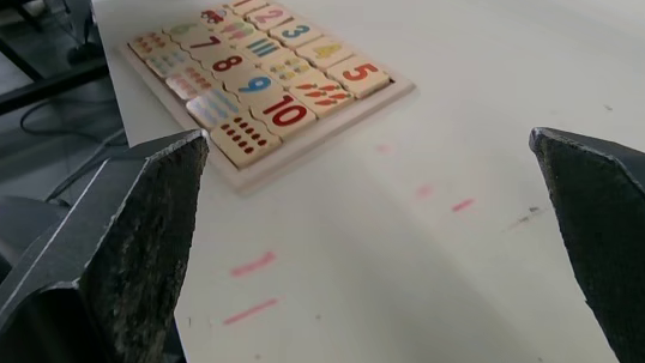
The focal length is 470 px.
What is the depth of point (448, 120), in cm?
26.1
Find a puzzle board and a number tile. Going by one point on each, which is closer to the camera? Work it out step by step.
Puzzle board: at (251, 74), depth ~ 30.8 cm
Number tile: at (243, 138), depth ~ 26.3 cm
Comparison: 26.3 < 30.8
Closer: number tile
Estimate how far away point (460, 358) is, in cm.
16.4
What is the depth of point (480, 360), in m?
0.163
